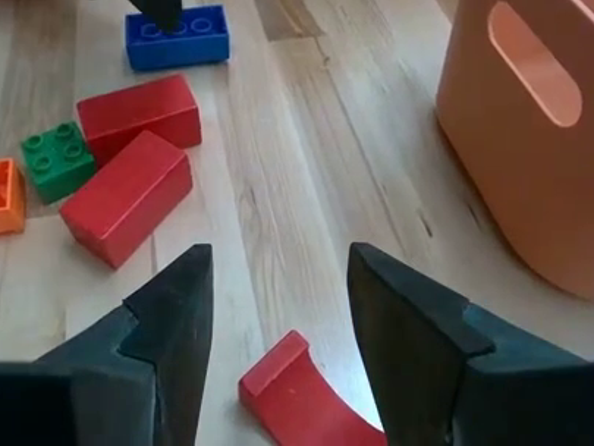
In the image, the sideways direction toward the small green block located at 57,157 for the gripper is left.
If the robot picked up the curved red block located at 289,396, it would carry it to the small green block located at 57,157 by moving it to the left in the frame.
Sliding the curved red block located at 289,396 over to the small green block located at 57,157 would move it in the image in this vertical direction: up.
